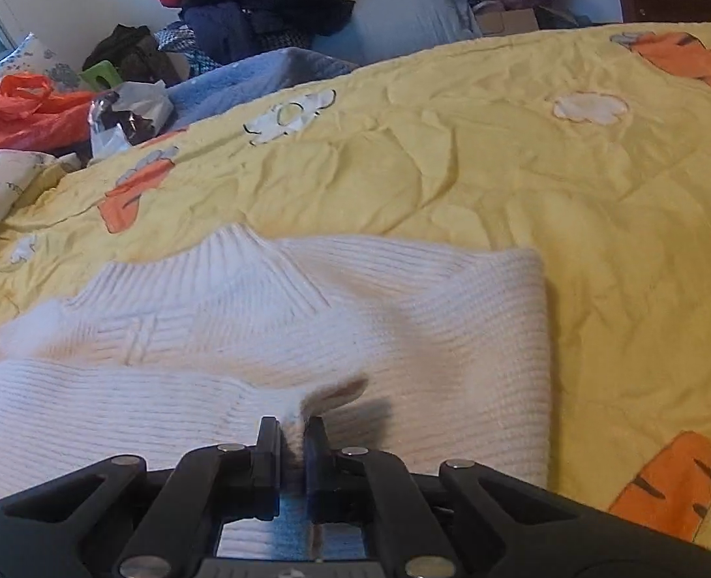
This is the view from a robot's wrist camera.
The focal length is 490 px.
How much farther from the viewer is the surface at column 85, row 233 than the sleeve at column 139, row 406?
The gap is 22.4 cm.
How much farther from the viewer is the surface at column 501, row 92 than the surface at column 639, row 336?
The gap is 18.9 cm.
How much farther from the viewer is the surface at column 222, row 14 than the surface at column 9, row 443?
The gap is 106.2 cm.
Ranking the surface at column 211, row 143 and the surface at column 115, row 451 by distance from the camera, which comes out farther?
the surface at column 211, row 143
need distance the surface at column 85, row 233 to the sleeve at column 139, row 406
Roughly 30.5 cm in a straight line.
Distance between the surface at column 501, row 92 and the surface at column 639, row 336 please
The distance is about 26.4 cm.
